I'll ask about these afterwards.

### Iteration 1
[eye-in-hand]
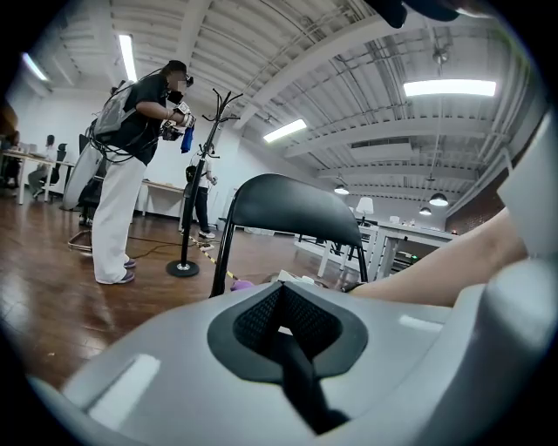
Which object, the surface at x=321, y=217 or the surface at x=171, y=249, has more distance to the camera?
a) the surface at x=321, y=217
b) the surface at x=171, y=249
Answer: b)

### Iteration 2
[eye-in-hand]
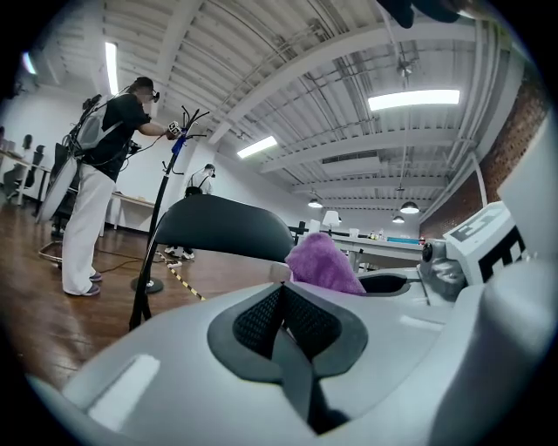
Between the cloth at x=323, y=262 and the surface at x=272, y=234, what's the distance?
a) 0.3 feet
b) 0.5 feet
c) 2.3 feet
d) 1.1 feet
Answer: d)
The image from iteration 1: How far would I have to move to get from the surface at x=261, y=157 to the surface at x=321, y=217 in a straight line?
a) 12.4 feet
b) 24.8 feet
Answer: a)
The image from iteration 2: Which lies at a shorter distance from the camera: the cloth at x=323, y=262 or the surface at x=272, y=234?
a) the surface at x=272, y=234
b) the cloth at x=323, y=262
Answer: b)
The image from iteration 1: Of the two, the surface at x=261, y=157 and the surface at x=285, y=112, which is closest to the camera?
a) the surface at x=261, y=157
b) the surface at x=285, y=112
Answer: b)
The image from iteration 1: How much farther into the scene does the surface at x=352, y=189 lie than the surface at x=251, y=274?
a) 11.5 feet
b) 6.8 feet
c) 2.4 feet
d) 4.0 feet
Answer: a)
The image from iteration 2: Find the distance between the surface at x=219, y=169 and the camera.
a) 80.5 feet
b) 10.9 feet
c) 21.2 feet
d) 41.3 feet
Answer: b)
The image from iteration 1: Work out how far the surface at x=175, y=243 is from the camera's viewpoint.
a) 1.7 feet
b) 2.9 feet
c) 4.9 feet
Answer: c)
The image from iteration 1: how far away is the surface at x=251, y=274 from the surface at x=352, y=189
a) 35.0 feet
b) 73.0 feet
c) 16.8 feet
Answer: c)
